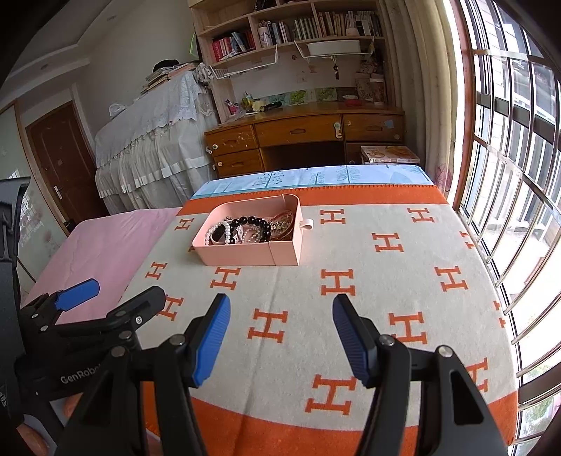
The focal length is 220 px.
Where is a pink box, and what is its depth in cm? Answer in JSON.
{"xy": [275, 252], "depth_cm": 30.9}
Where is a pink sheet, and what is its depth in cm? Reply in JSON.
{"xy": [106, 249], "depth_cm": 77.0}
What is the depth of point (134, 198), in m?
1.507
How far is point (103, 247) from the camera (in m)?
0.793
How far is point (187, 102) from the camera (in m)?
1.116
